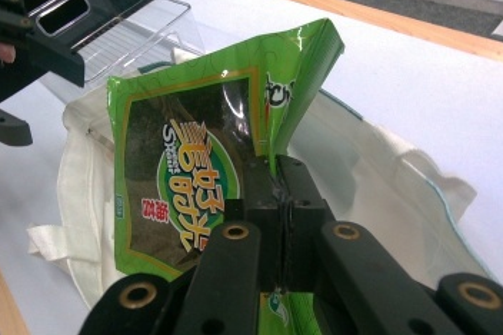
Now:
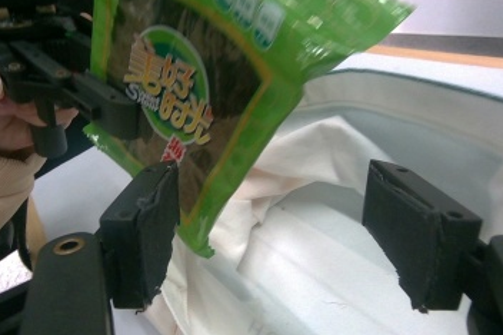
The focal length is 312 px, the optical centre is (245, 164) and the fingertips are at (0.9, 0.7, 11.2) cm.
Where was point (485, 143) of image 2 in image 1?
[349, 142]
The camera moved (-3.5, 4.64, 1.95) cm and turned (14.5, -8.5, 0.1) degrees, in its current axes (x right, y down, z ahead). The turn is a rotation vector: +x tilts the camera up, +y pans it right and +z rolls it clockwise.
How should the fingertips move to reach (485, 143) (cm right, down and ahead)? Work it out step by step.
Same point in image 1: (349, 142)
Lens distortion: small
Without the rotation = (349, 142) rotated by (-14.5, 8.5, -0.1) degrees = (406, 223)
Shift in y = 223 - 143 = 80 px
Pixels from centre = 223 - 164 = 59 px
Depth = (focal length × move down - pixels from centre × move ahead) / shift = (312 × 4.64 - 59 × 1.95) / 80 = (1447.68 - 115.05) / 80 = 1332.63 / 80 = 16.7 cm
Right of the camera ≈ 13.0 cm
Down from the camera ≈ -1.1 cm
From the fingertips = (right, down, depth) - fingertips = (13.0, -1.1, 16.7) - (0.9, 0.7, 11.2) = (12.1, -1.8, 5.5) cm
If I closed now, would that point be between the fingertips? no
